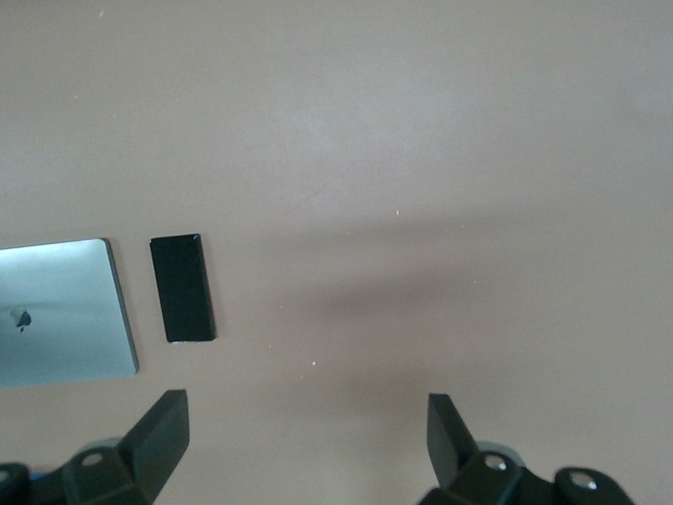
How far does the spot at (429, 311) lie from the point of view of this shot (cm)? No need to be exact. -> About 58 centimetres.
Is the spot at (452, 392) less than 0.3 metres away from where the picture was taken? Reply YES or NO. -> NO.
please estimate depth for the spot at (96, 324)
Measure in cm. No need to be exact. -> About 60 centimetres.
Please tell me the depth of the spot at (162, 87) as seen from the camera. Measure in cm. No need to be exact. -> About 54 centimetres.
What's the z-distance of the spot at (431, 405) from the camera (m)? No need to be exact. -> About 0.14 metres.
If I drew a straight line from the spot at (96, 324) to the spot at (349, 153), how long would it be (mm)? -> About 450 millimetres.
